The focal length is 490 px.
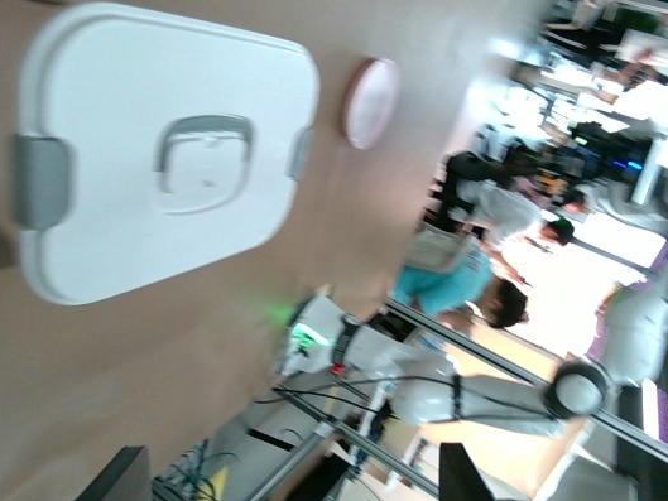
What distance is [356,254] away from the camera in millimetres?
1344

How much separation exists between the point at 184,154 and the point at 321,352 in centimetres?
81.0

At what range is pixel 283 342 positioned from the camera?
1.172 m

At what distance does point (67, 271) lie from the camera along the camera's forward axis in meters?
0.372

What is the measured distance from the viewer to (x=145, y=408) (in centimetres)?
80.7

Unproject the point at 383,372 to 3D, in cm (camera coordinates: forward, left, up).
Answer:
(109.6, -11.1, -27.7)

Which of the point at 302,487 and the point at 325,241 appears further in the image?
the point at 302,487

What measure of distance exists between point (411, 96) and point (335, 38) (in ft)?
1.347

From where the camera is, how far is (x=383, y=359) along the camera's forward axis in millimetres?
1101

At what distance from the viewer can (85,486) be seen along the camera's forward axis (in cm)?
75.8

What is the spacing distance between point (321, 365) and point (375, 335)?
156 millimetres

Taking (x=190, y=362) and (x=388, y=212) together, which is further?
(x=388, y=212)

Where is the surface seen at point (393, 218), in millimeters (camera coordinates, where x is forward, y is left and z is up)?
(1465, -176, 93)

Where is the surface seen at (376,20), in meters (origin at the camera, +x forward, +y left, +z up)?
(0.896, -0.077, 0.415)

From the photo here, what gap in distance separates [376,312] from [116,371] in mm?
1186

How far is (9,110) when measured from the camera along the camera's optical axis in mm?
315

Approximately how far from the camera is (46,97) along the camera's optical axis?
1.005 ft

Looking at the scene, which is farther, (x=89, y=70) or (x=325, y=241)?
(x=325, y=241)

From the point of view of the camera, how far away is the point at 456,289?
2357mm

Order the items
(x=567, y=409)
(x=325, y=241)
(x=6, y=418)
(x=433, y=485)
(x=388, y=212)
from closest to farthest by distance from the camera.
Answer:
1. (x=6, y=418)
2. (x=567, y=409)
3. (x=325, y=241)
4. (x=388, y=212)
5. (x=433, y=485)

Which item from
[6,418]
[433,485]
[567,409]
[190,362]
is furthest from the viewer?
[433,485]

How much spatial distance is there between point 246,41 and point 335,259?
2.699 ft

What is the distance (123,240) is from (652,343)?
110.3 centimetres
